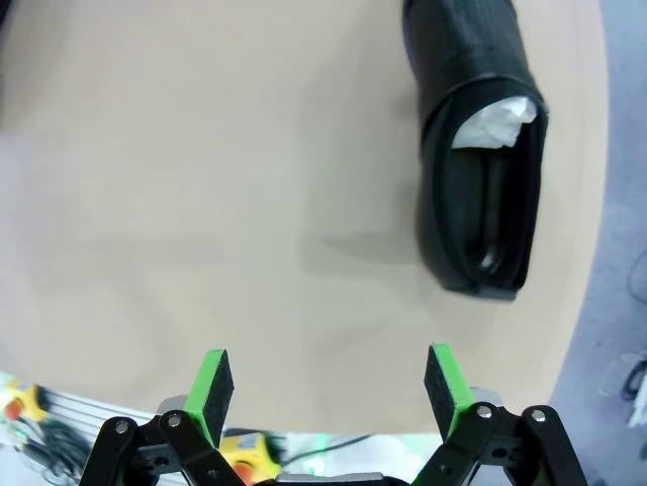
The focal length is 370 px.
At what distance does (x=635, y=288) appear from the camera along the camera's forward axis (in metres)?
1.21

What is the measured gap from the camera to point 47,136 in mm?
268

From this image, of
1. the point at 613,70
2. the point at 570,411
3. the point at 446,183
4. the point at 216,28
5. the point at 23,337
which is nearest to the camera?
the point at 446,183

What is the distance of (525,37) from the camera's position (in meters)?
0.23

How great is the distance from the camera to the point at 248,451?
0.47m

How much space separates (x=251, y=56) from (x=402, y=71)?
113 millimetres

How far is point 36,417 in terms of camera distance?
51.1cm

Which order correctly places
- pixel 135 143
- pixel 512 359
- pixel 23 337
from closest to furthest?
pixel 135 143 → pixel 512 359 → pixel 23 337

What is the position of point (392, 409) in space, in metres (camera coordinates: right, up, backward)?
(0.067, -0.154, -0.330)

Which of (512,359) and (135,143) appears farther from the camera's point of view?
(512,359)

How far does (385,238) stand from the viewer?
0.28 metres

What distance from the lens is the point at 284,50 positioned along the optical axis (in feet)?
0.80

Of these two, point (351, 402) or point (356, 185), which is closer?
point (356, 185)

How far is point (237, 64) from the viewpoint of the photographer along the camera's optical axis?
0.25m

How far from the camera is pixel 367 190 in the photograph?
0.27 meters

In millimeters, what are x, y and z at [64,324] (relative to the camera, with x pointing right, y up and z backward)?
(-286, -81, -327)

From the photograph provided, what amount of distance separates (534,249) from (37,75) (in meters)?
0.49

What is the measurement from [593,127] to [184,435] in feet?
1.13

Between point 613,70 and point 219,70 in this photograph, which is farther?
point 613,70

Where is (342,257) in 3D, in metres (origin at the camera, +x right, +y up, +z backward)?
(0.014, -0.005, -0.286)

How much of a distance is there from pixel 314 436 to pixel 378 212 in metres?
0.39

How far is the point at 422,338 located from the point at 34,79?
448mm

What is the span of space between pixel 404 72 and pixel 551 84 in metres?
0.12
